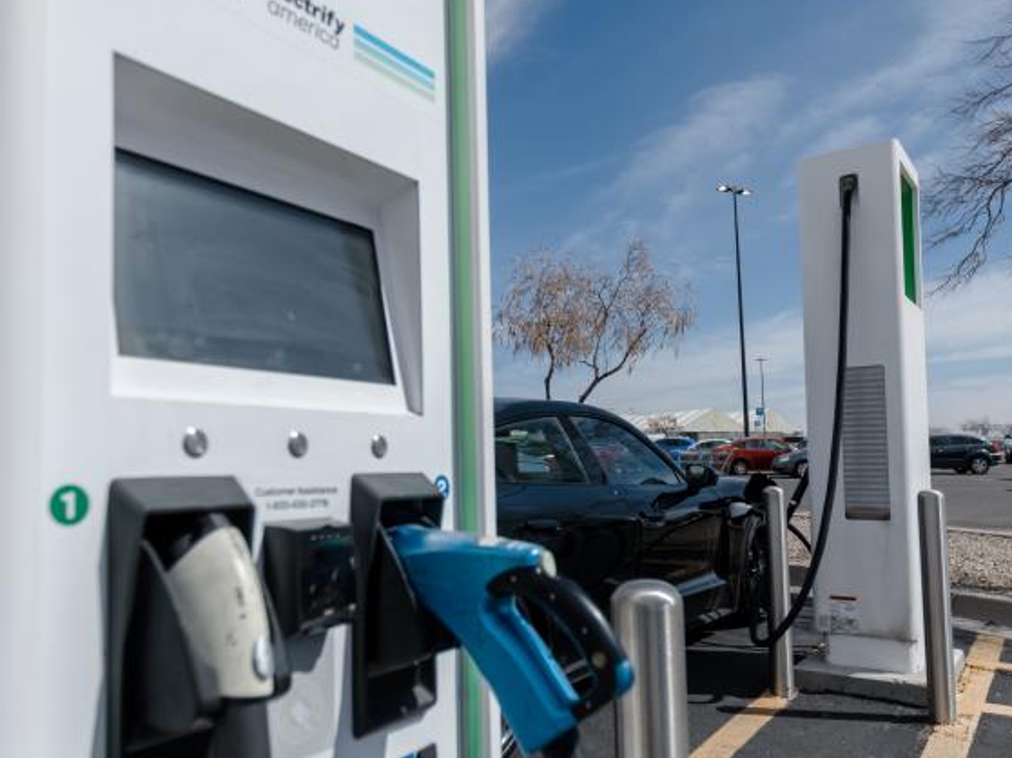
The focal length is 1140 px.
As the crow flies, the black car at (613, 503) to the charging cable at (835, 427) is 1.0 m.
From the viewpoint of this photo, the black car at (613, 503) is 4.9 m away.
